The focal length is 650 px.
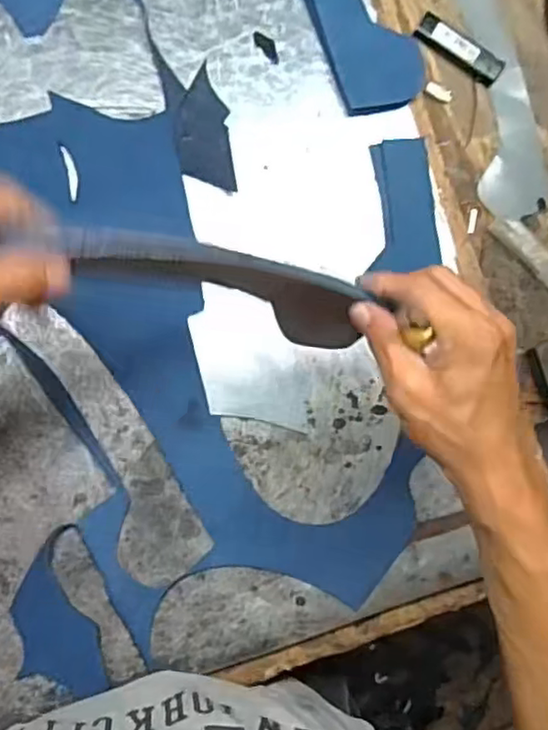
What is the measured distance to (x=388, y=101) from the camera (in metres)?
0.543

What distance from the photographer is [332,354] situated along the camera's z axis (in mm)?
512

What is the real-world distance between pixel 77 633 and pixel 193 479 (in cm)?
14.0

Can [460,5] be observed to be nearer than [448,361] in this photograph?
No

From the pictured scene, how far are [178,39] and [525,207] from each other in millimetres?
317

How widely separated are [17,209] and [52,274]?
33 mm

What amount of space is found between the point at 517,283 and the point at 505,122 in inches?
5.52

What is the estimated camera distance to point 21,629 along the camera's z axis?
44.6 centimetres

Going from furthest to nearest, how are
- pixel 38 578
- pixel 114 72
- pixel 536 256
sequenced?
1. pixel 536 256
2. pixel 114 72
3. pixel 38 578

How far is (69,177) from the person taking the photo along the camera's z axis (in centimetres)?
48.7

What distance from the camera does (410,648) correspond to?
139.4 centimetres

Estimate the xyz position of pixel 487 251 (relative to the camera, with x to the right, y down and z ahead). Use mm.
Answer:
(179, -94, 571)

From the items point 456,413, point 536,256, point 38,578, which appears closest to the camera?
point 456,413

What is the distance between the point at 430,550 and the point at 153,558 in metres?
0.212

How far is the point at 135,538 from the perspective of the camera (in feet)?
1.541

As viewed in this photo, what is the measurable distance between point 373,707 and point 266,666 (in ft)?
3.523

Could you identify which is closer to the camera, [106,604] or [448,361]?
[448,361]

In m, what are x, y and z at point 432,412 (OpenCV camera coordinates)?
(0.085, 0.026, 0.356)

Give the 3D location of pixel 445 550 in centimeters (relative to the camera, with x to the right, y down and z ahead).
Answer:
(13.1, 14.3, 49.8)

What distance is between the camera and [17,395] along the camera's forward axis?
1.523 ft

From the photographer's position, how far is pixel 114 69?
1.655ft

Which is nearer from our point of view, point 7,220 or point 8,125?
point 7,220

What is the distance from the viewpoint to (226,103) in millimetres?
518
